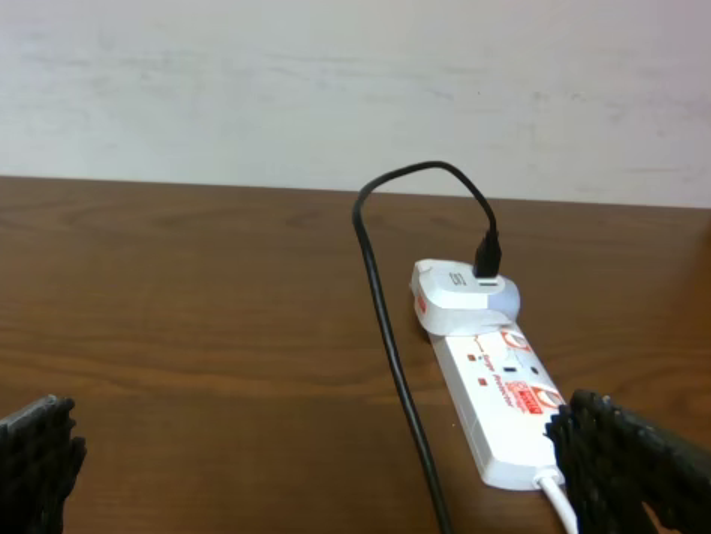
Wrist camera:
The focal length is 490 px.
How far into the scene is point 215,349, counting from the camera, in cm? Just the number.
34.7

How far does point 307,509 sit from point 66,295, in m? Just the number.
0.272

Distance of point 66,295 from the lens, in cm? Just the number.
38.4

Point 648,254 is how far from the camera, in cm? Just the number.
55.0

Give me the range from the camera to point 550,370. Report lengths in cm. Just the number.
37.6

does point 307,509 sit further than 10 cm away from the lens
yes

